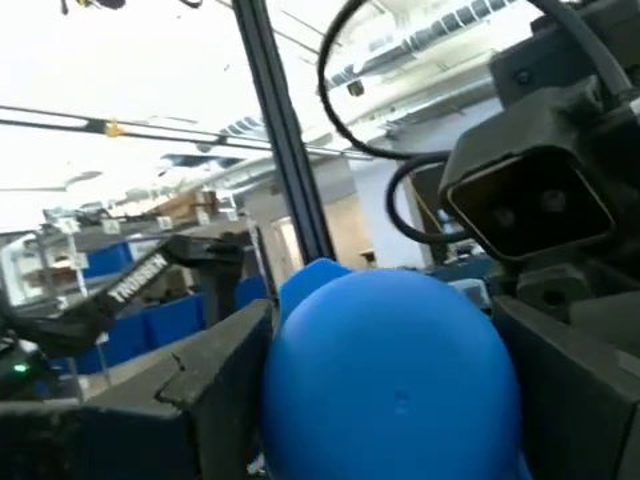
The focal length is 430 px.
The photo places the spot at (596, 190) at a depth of 14 cm.
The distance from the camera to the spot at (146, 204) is 500 cm.
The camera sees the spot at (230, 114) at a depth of 513 cm.
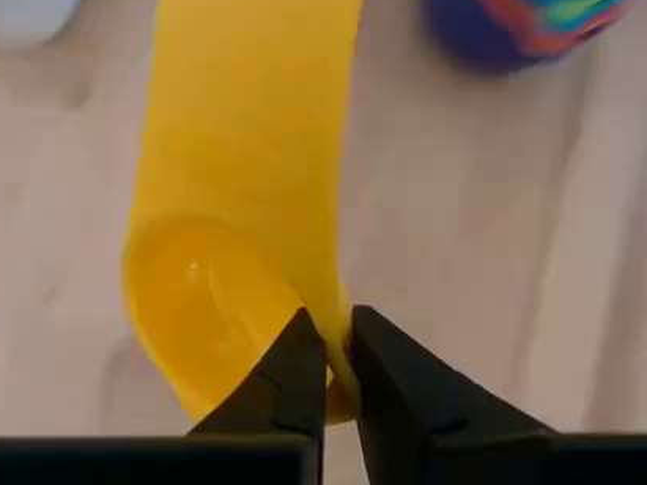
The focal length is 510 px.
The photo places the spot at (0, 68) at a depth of 22 cm.
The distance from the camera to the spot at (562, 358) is 28 cm.
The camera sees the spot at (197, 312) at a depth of 12 cm.
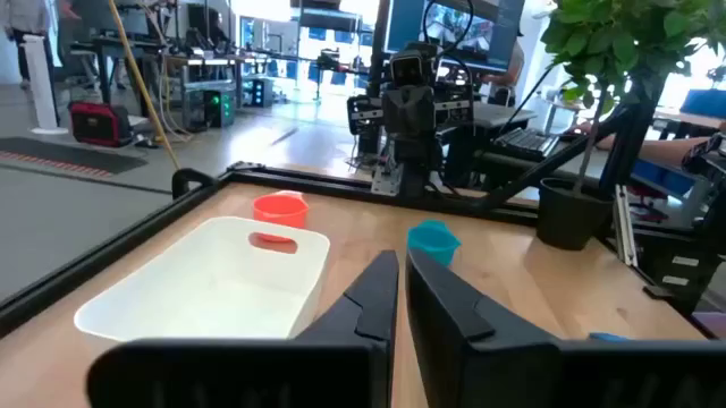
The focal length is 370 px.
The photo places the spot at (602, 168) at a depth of 67 cm.
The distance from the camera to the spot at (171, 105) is 418 cm.
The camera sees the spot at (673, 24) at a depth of 44 cm.
